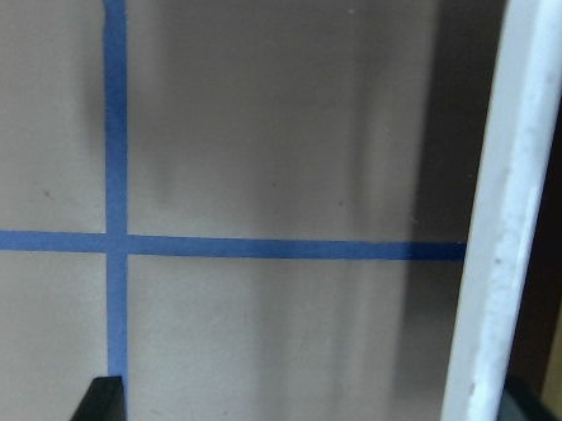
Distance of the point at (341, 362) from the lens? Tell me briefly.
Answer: Approximately 32 centimeters.
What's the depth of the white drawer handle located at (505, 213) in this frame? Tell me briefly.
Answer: Estimated at 13 centimeters.
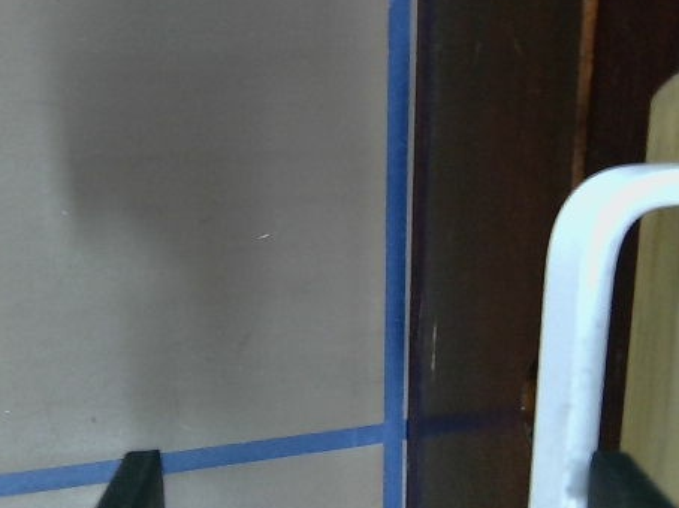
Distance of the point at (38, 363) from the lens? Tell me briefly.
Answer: Approximately 28 centimeters.
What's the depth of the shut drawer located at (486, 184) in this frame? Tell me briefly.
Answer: Estimated at 25 centimeters.
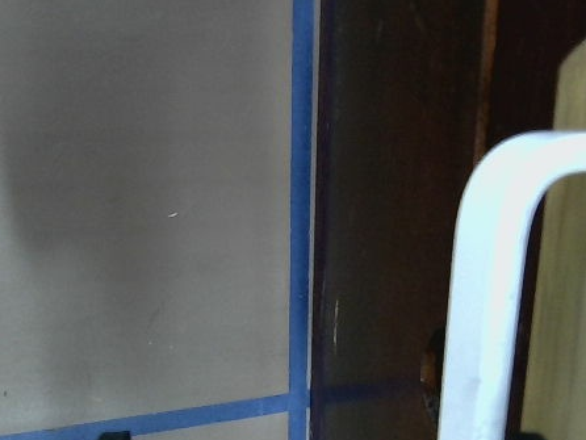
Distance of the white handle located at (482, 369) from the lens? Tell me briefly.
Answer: Approximately 13 centimeters.
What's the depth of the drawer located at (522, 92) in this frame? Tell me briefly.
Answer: Estimated at 17 centimeters.
